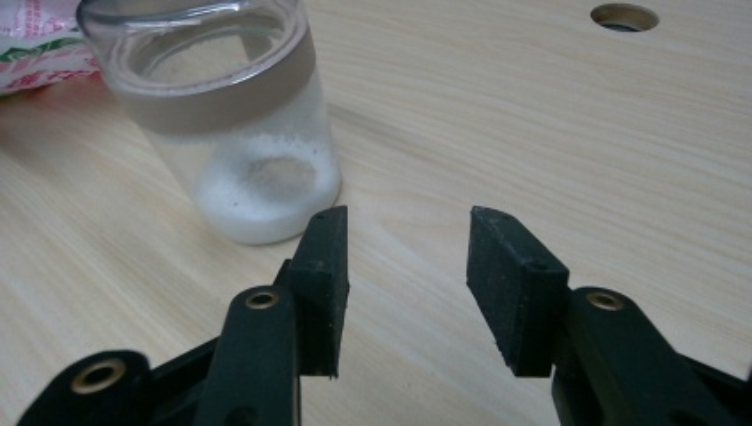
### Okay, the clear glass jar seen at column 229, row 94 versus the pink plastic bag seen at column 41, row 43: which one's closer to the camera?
The nearer one is the clear glass jar.

